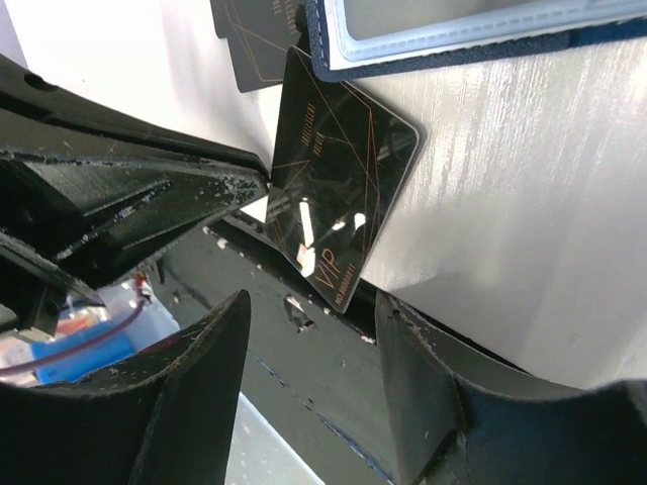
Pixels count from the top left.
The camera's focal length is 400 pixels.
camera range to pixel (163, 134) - 14 centimetres
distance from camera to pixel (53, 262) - 14 centimetres
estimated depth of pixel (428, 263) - 12 centimetres
